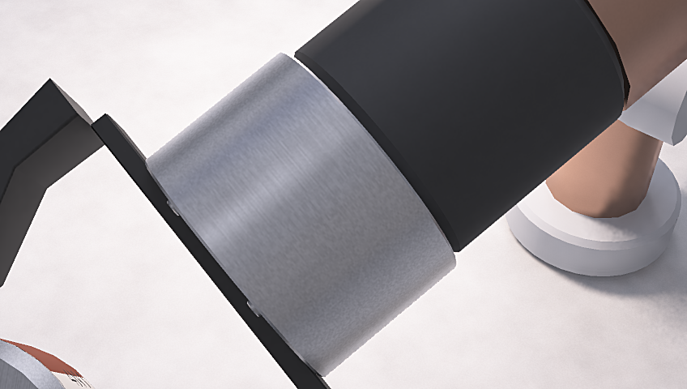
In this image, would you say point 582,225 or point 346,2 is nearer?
point 582,225

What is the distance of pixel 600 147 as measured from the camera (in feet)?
2.097

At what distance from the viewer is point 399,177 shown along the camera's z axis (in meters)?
0.243

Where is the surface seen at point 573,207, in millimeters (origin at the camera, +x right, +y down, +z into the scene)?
(156, 9, 682)

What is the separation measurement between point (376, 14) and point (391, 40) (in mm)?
11

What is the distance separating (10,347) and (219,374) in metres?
0.376

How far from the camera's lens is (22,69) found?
84.0 centimetres

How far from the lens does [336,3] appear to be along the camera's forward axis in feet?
2.988

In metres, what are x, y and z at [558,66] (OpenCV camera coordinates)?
(0.054, -0.032, 0.251)

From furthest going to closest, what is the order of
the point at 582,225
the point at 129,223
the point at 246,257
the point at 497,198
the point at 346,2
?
the point at 346,2 → the point at 129,223 → the point at 582,225 → the point at 497,198 → the point at 246,257

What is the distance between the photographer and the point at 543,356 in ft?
2.112

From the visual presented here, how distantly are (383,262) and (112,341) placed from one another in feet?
1.435

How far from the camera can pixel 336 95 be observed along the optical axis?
252mm

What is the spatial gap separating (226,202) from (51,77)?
2.088ft

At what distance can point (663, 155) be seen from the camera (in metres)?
0.776

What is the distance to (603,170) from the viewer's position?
0.650 m

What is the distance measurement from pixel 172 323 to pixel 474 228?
0.426 metres

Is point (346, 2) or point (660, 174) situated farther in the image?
point (346, 2)

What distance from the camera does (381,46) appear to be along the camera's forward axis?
25.2 centimetres

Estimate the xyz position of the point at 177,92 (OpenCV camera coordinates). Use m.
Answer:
(-0.136, -0.083, 0.821)

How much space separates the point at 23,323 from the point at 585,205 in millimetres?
380

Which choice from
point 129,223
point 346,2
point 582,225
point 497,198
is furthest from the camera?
point 346,2

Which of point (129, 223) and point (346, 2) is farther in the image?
point (346, 2)
